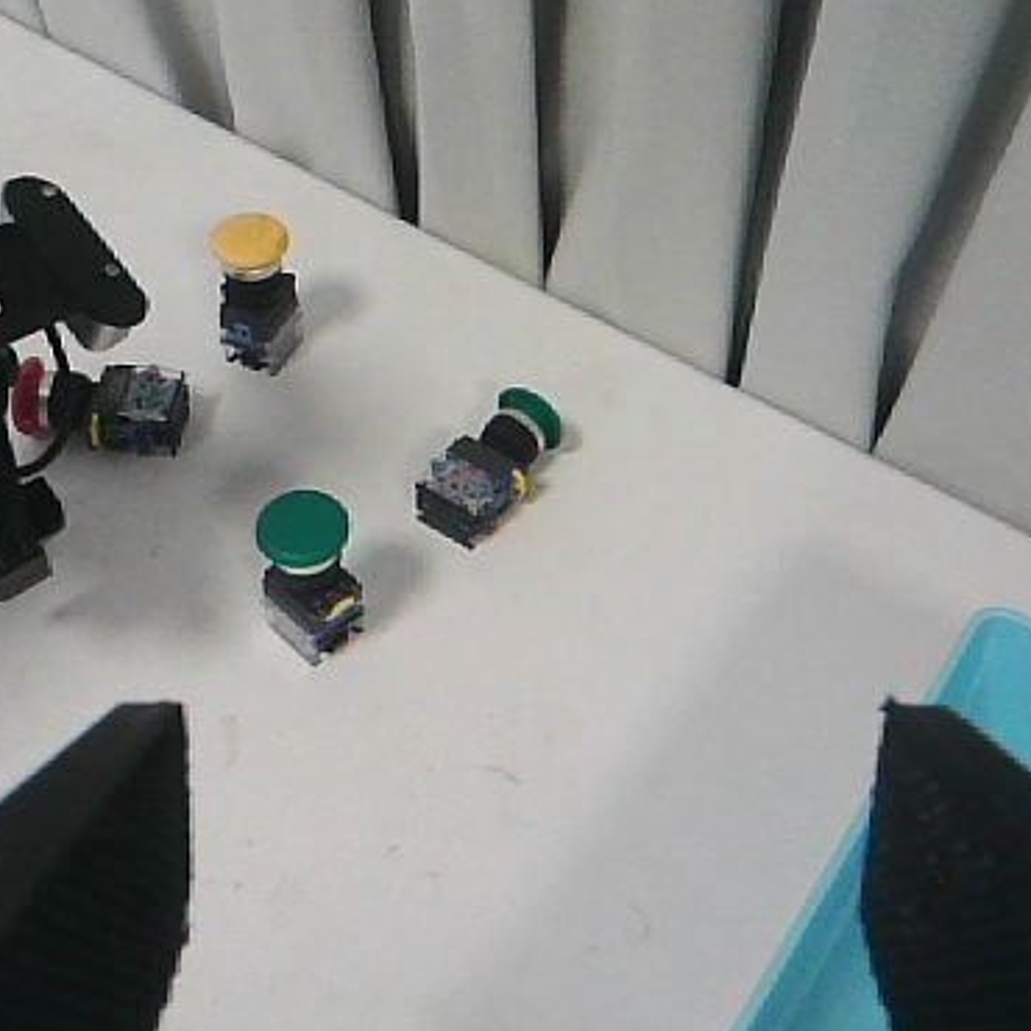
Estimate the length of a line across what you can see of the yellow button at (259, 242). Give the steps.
Physical span ≈ 3.7 cm
Opposite edges: (210, 242), (288, 242)
Apparent span = 288 − 210 = 78 px
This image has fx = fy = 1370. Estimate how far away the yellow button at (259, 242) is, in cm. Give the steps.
Depth = focal length × physical span / apparent span = 1370 × 3.7 / 78 = 65.0 cm
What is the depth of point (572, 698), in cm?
59.8
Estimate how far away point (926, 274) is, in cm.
60.7
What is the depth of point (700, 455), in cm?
69.4
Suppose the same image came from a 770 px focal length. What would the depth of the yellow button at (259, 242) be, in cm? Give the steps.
Depth = focal length × physical span / apparent span = 770 × 3.7 / 78 = 36.5 cm
